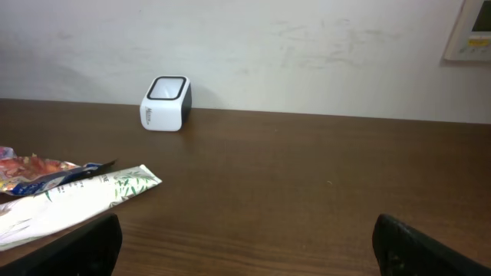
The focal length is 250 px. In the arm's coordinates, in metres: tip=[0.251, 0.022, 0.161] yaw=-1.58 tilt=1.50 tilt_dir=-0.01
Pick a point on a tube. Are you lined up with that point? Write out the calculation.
Tube: pixel (69, 203)
Going straight down, the gripper lands: below the picture
Error right in the picture ≈ -0.215 m
Error up in the picture ≈ 0.160 m
Picture right, in the arm's axes = (cos(yaw), sin(yaw)) = (cos(-1.58), sin(-1.58)) = (-0.009, -1.000)
Picture up, in the arm's axes = (-sin(yaw), cos(yaw)) = (1.000, -0.009)
Move = error right × picture right + error up × picture up = -0.215 × (-0.009, -1.000) + 0.160 × (1.000, -0.009) = (0.162, 0.214) m
Goal = tip + move = (0.251, 0.022) + (0.162, 0.214) = (0.413, 0.236) m
Distance to move = √(0.162² + 0.214²) = 0.268 m
Lined up (within 0.02 m)? 0.268 ≥ 0.02, so no
